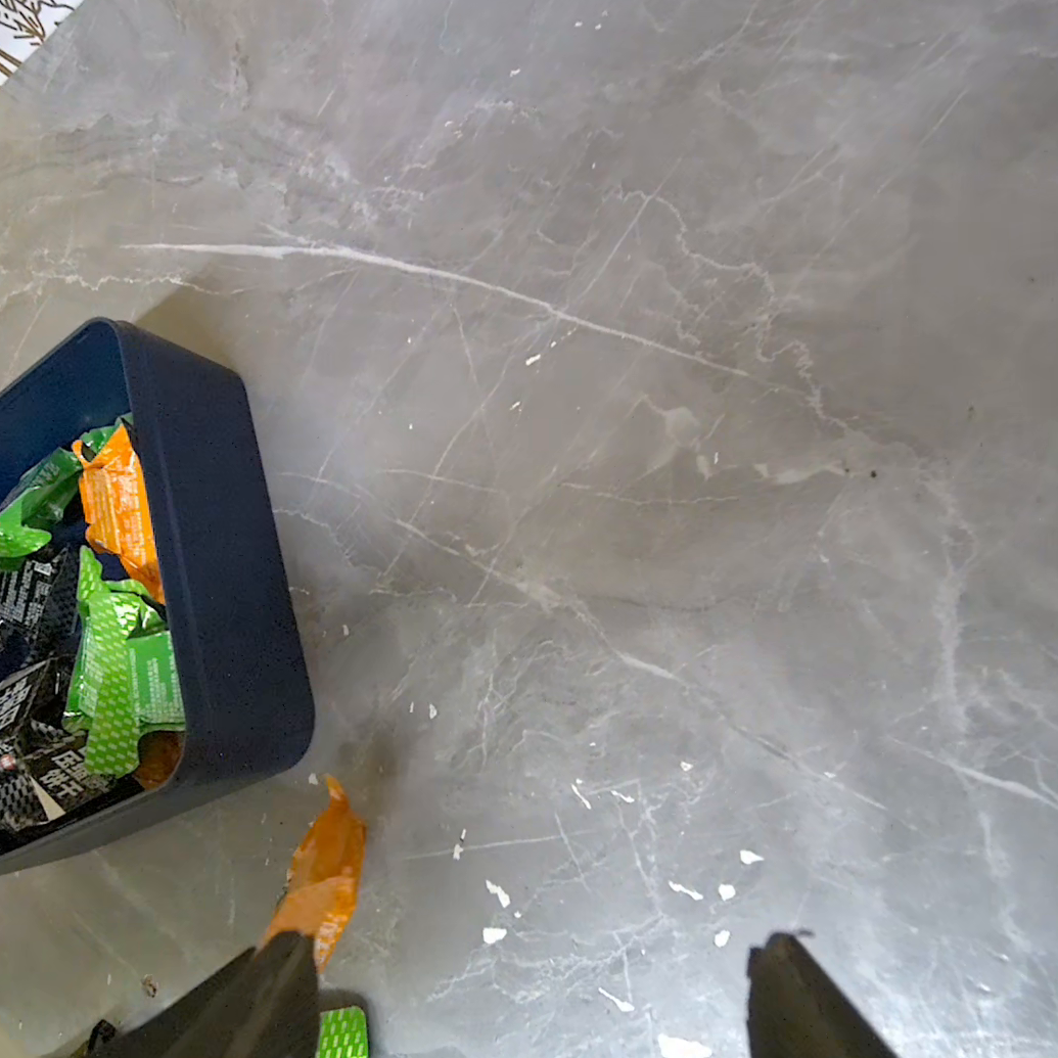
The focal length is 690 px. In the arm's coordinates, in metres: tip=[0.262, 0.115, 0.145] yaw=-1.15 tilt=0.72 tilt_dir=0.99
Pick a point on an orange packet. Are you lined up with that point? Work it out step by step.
Orange packet: at (319, 903)
Where the gripper would land if lowered vertically: (707, 798)
Gap right in the image: about -0.136 m
Gap up in the image: about -0.042 m
Image right, in the arm's axes = (cos(yaw), sin(yaw)) = (cos(-1.15), sin(-1.15)) = (0.408, -0.913)
Image up, in the arm's axes = (-sin(yaw), cos(yaw)) = (0.913, 0.408)
Move = gap right * image right + gap up * image up = -0.136 * (0.408, -0.913) + (-0.042) * (0.913, 0.408) = (-0.094, 0.107) m
New position = tip + move = (0.262, 0.115) + (-0.094, 0.107) = (0.168, 0.222) m
Distance to move = sqrt((-0.094)^2 + 0.107^2) = 0.142 m
Lined up (within 0.02 m)? 0.142 >= 0.02, so no
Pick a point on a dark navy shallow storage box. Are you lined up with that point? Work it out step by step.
Dark navy shallow storage box: at (210, 588)
Where the gripper would land if lowered vertically: (707, 798)
Gap right in the image: about -0.176 m
Gap up in the image: about 0.065 m
Image right, in the arm's axes = (cos(yaw), sin(yaw)) = (cos(-1.15), sin(-1.15)) = (0.408, -0.913)
Image up, in the arm's axes = (-sin(yaw), cos(yaw)) = (0.913, 0.408)
Move = gap right * image right + gap up * image up = -0.176 * (0.408, -0.913) + 0.065 * (0.913, 0.408) = (-0.012, 0.187) m
New position = tip + move = (0.262, 0.115) + (-0.012, 0.187) = (0.250, 0.302) m
Distance to move = sqrt((-0.012)^2 + 0.187^2) = 0.187 m
Lined up (within 0.02 m)? 0.187 >= 0.02, so no
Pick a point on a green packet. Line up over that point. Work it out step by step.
Green packet: at (40, 499)
Where the gripper would land if lowered vertically: (707, 798)
Gap right in the image: about -0.313 m
Gap up in the image: about 0.114 m
Image right, in the arm's axes = (cos(yaw), sin(yaw)) = (cos(-1.15), sin(-1.15)) = (0.408, -0.913)
Image up, in the arm's axes = (-sin(yaw), cos(yaw)) = (0.913, 0.408)
Move = gap right * image right + gap up * image up = -0.313 * (0.408, -0.913) + 0.114 * (0.913, 0.408) = (-0.024, 0.332) m
New position = tip + move = (0.262, 0.115) + (-0.024, 0.332) = (0.238, 0.447) m
Distance to move = sqrt((-0.024)^2 + 0.332^2) = 0.333 m
Lined up already (within 0.02 m)? 0.333 >= 0.02, so no
